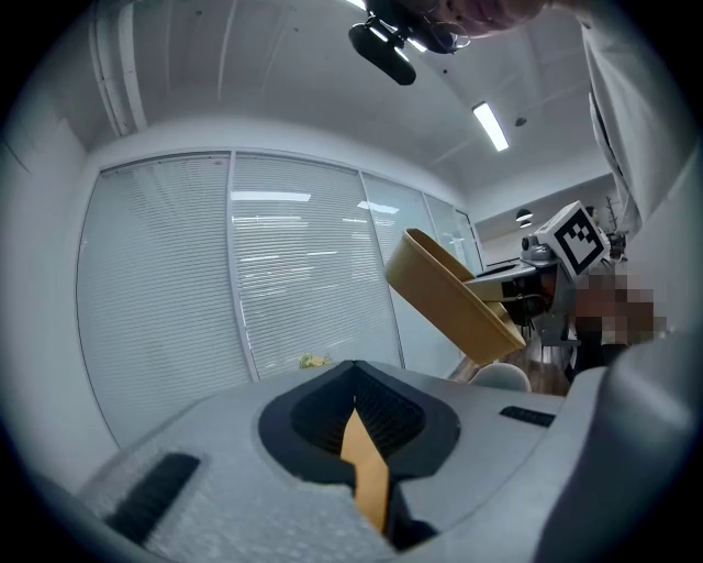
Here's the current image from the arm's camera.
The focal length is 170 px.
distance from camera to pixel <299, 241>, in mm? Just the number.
1002
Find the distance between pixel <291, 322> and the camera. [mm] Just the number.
912
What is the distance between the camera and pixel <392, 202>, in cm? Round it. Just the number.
157
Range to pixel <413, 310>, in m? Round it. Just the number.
1.51
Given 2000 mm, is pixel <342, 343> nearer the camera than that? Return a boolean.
true
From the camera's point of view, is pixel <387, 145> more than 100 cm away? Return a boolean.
true
